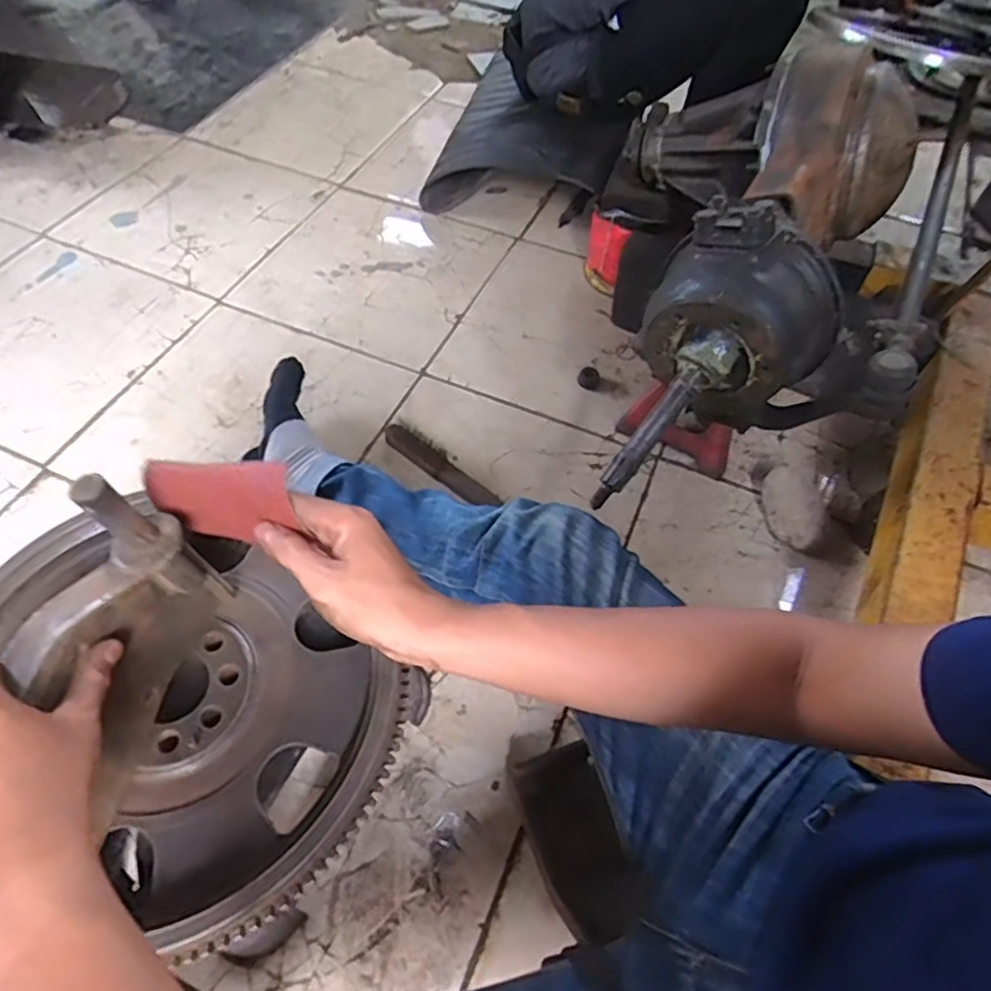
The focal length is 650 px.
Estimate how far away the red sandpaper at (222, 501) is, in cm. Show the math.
Edges: (147, 495), (290, 496)
Actual size: about 8.8 cm
Size in the image = sqrt((290 - 147)^2 + (496 - 495)^2) = 143 px
Distance from the camera = focal length * actual size / size in the image = 650 * 8.8 / 143 = 40.0 cm
